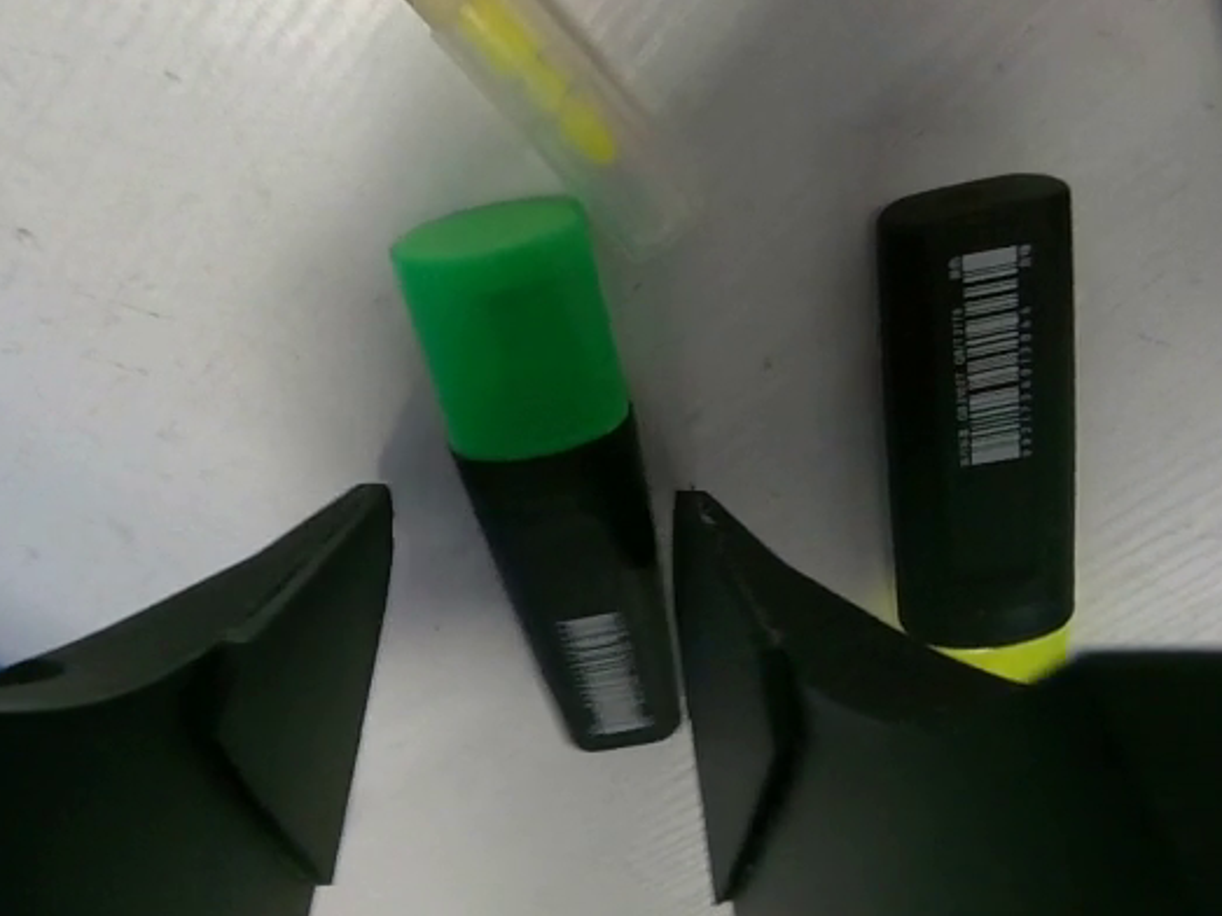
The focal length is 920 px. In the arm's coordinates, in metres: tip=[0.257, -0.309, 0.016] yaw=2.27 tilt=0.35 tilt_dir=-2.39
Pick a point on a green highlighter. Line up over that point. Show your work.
Green highlighter: pixel (536, 435)
Going straight down, the gripper lands at: (528, 509)
Gap right in the image ~ 0.002 m
Gap up in the image ~ 0.022 m
Image right, in the arm's axes = (cos(yaw), sin(yaw)) = (cos(2.27), sin(2.27)) = (-0.644, 0.765)
Image up, in the arm's axes = (-sin(yaw), cos(yaw)) = (-0.765, -0.644)
Move = gap right * image right + gap up * image up = 0.002 * (-0.644, 0.765) + 0.022 * (-0.765, -0.644) = (-0.018, -0.013) m
New position = tip + move = (0.257, -0.309) + (-0.018, -0.013) = (0.239, -0.322) m
Length of the move = sqrt((-0.018)**2 + (-0.013)**2) = 0.022 m
Lined up already (within 0.02 m)? 0.022 >= 0.02, so no
